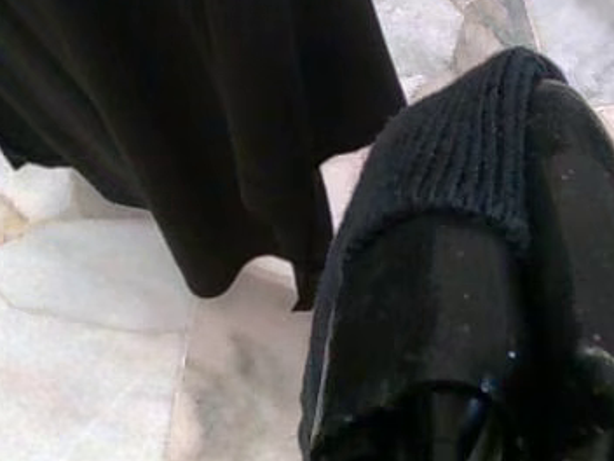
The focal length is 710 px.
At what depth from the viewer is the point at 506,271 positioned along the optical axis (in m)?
0.06

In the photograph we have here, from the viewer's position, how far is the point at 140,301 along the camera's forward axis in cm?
80.8

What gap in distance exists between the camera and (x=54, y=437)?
0.76 m

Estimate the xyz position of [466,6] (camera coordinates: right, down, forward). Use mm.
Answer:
(212, -298, 908)

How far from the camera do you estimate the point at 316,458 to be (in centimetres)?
7.6

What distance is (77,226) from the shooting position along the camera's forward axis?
857mm

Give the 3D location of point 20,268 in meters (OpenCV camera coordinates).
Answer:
(-0.319, 0.040, 0.846)

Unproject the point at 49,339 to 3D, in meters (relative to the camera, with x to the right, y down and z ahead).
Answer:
(-0.272, 0.115, 0.806)

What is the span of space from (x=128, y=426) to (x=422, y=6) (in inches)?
24.26

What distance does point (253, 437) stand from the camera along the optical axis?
73.1 cm

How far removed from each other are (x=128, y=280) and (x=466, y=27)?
52.0 centimetres

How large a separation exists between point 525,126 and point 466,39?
86.7 centimetres

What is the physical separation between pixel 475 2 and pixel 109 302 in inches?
23.13

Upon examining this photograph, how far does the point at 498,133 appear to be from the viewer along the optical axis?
7.1 centimetres

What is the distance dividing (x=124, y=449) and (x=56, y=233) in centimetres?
26.5

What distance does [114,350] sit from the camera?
2.593 feet

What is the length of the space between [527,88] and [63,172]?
87.3 cm

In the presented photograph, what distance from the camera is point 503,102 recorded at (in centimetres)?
7.5
